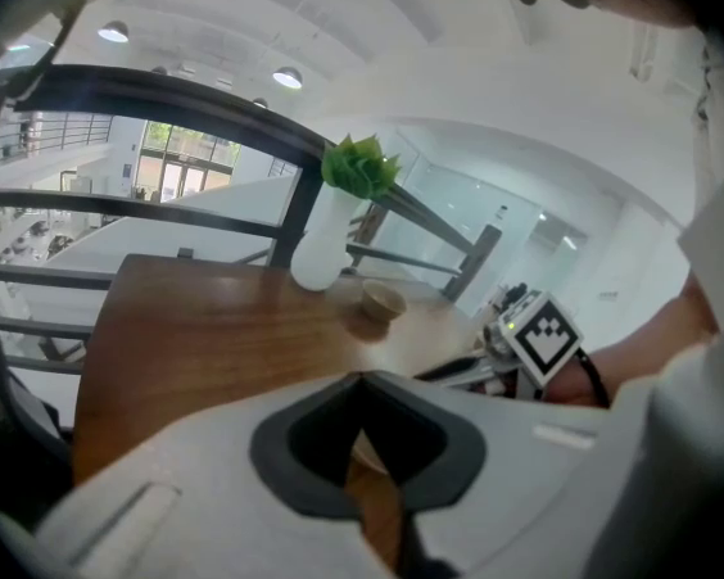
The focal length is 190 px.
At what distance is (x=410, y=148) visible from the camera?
11.111ft

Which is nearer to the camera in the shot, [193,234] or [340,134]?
[193,234]

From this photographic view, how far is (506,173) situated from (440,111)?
206.3 centimetres

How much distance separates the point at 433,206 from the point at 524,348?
438.0 centimetres

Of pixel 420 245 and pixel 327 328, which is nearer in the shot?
pixel 327 328

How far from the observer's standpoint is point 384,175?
292 mm

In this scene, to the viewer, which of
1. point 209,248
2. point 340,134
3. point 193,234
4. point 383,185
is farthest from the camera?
point 340,134

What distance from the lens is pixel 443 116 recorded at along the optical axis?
63.59 inches

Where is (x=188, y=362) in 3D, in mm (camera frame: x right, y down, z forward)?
(-179, 79, 154)

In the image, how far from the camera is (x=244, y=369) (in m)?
0.187

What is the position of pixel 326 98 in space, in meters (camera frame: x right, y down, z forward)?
(-0.791, -4.453, 3.283)

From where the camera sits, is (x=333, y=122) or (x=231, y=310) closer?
(x=231, y=310)

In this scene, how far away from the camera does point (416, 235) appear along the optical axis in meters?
4.140

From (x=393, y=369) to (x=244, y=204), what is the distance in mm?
1924

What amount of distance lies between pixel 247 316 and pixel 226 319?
2.9cm

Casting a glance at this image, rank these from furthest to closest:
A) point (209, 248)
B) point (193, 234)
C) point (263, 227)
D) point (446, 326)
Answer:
point (209, 248)
point (193, 234)
point (446, 326)
point (263, 227)

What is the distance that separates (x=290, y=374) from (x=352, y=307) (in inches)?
8.54

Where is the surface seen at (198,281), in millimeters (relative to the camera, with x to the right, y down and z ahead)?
(-249, -9, 241)

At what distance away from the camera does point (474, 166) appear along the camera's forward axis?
10.241ft

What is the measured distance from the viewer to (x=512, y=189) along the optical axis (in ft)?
8.895

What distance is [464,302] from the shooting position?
3.483m

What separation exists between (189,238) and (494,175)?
467.4cm

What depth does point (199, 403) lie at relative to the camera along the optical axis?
133 millimetres
